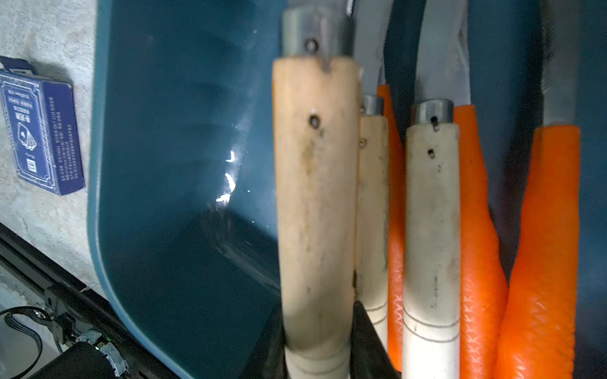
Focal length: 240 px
The sickles at (482, 227) lies at roughly 4.1 inches from the camera.
Relative to the camera, the tray at (176, 227) sits at a depth of 6.5 inches.
Seen from the camera, of point (68, 218) and point (235, 377) the further one is point (68, 218).
Point (221, 113) appears at a camera distance of 5.7 inches.
In camera coordinates, point (485, 18) has a depth of 3.8 inches.
